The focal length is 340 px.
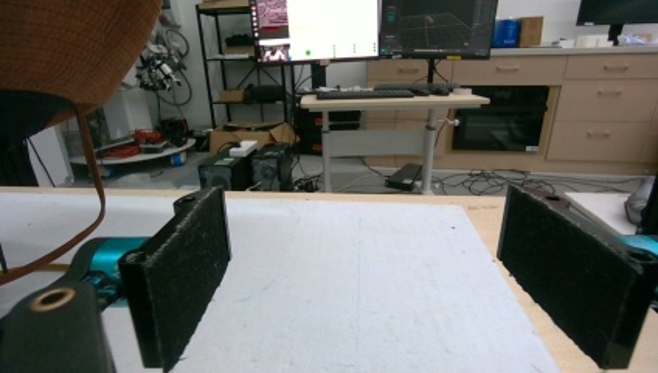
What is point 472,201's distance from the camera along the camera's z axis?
18.66 inches

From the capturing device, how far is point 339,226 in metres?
0.39

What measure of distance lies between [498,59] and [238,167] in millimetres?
1938

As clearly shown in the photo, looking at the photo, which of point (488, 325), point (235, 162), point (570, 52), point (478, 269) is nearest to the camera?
point (488, 325)

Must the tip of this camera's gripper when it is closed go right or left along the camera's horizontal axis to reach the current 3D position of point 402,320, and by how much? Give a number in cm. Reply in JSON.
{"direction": "right", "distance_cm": 4.5}

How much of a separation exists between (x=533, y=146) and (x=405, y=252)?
2661 mm

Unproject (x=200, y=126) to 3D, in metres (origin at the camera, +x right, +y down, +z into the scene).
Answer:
(-1.300, -0.603, 3.427)

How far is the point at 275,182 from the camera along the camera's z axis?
6.035 feet

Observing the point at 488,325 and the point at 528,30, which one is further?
the point at 528,30

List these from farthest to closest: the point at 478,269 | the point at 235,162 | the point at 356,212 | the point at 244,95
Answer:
the point at 244,95 > the point at 235,162 > the point at 356,212 > the point at 478,269

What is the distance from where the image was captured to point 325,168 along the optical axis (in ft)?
6.37

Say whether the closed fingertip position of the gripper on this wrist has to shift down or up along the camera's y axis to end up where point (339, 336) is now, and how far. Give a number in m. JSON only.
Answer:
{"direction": "down", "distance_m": 0.097}

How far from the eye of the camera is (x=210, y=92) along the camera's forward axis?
3056mm

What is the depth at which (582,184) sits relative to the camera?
7.741 feet

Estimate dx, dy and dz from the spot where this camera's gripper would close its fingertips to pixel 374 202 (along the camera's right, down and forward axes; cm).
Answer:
(5.2, 1.6, 33.3)

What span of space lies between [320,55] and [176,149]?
1761 mm

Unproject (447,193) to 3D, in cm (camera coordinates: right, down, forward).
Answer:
(78.2, 4.9, 221.4)

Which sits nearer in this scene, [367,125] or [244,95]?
[367,125]

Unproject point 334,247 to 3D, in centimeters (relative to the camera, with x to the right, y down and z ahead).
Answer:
(0.6, 6.2, 34.1)

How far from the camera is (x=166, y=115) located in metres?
3.45

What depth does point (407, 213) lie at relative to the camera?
0.41 meters

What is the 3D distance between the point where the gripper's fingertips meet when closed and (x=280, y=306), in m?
0.18

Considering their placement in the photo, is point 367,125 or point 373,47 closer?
point 373,47

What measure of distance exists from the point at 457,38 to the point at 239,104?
2294 mm

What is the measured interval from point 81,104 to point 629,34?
3.34m

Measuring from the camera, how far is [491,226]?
38.9 centimetres

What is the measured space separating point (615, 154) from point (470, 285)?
2.90 metres
